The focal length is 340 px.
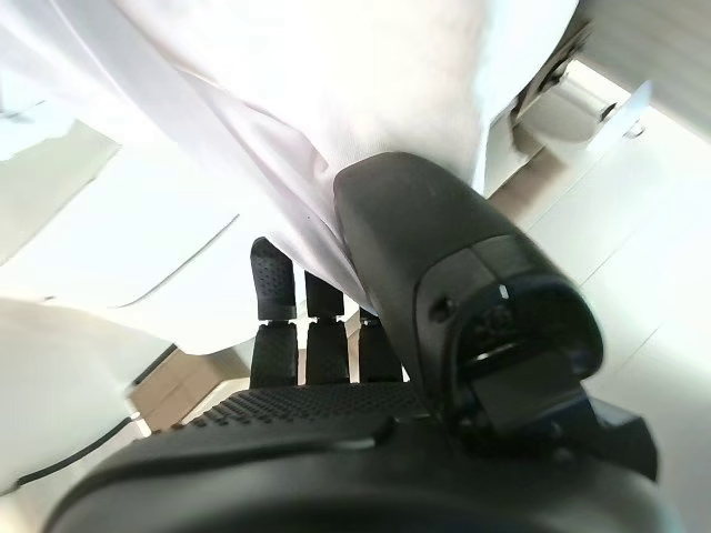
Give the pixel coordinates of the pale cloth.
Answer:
[334,167]

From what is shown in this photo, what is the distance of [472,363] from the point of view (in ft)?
0.17

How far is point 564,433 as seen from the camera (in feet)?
0.15

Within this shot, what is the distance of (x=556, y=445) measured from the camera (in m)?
0.05

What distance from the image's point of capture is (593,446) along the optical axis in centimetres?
4.5

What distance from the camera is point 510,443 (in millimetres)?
45

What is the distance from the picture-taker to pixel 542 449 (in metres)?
0.05

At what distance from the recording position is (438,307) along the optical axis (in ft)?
0.17
